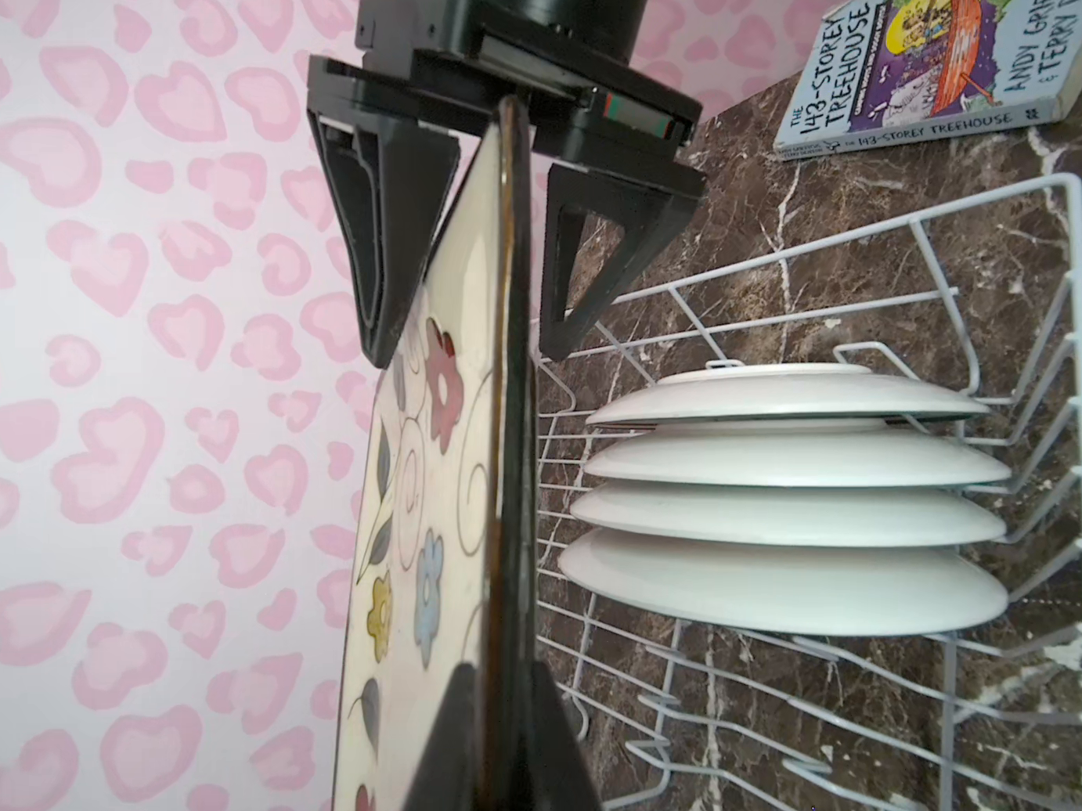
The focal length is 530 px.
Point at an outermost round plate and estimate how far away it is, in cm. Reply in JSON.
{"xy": [823, 592], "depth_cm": 19.4}
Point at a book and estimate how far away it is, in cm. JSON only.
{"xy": [958, 53], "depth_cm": 38.5}
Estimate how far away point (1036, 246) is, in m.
0.321
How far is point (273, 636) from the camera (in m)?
0.507
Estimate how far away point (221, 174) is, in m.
0.518
